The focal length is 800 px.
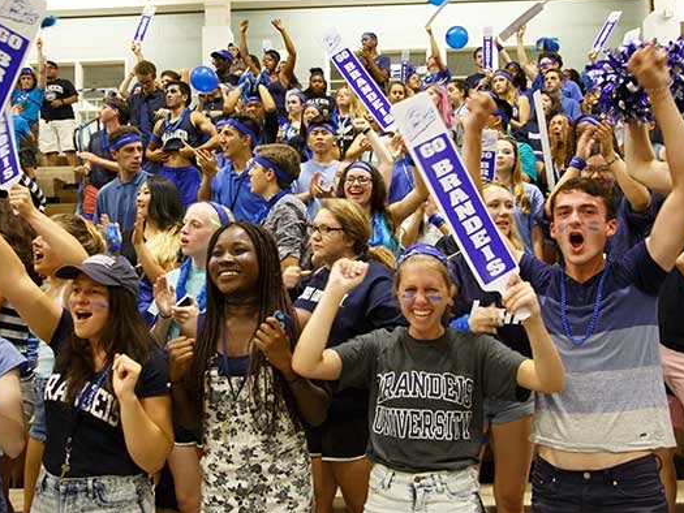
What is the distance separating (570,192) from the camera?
2.56m

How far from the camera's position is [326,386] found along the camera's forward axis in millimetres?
2796

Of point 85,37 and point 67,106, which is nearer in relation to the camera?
point 67,106

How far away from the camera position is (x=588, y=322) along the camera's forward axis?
249 cm

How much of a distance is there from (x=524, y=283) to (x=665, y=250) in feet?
1.49

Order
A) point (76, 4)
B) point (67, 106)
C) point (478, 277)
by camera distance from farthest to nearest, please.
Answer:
point (76, 4), point (67, 106), point (478, 277)

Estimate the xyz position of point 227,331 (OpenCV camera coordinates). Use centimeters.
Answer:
(-39, 26, 274)

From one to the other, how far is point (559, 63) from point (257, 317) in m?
7.56

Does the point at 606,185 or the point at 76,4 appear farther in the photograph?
the point at 76,4

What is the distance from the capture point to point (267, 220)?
4316 millimetres

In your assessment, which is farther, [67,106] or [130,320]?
[67,106]

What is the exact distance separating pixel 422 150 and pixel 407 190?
3101 mm

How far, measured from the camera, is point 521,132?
24.5 feet

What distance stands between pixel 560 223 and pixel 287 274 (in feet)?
4.74

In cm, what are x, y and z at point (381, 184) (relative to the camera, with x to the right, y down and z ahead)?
(22, -40, 439)

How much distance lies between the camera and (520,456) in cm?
314

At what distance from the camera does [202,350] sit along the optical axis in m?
2.70

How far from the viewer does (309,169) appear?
19.3ft

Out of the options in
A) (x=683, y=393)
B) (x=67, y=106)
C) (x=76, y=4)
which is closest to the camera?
(x=683, y=393)

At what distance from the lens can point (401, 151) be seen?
5.54m

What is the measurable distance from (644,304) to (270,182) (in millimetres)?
2766

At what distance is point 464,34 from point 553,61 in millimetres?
5225

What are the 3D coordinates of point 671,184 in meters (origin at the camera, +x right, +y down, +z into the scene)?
(1.06, -0.23, 2.56)
